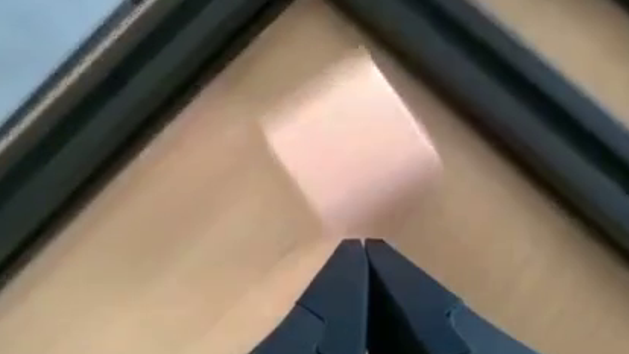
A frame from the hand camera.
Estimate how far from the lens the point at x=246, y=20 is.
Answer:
~14.0 centimeters
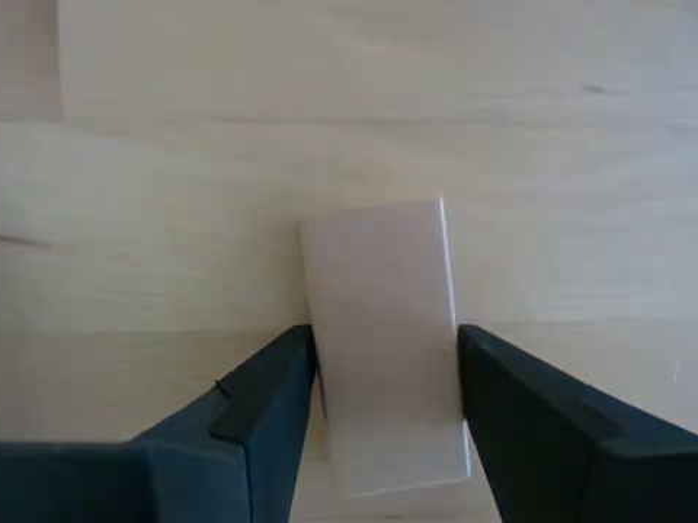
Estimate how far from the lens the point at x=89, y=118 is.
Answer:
~10.4 centimeters
